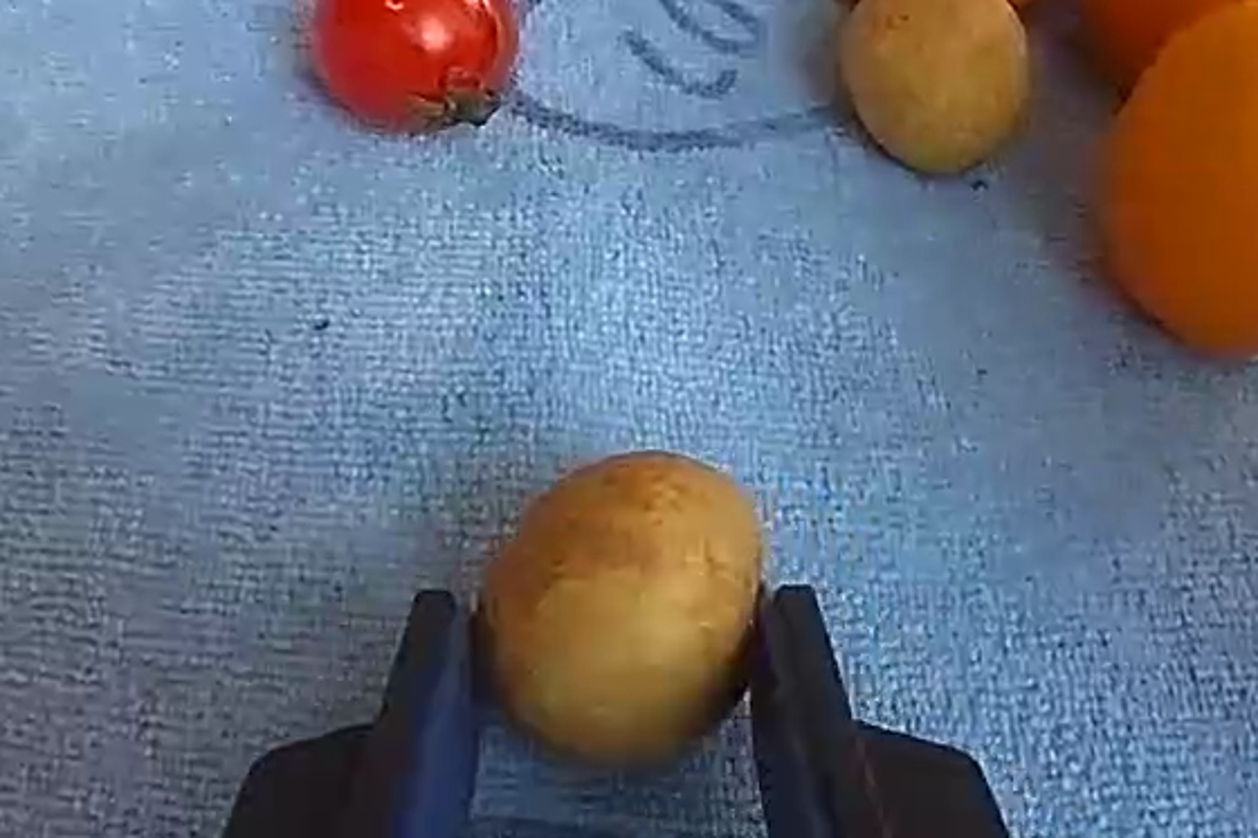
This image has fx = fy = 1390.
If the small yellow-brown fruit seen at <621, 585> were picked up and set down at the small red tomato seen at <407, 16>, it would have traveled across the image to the left.
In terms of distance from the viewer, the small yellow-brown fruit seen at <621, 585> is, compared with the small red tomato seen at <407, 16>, closer.
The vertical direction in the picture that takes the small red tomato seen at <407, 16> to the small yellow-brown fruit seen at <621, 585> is down.
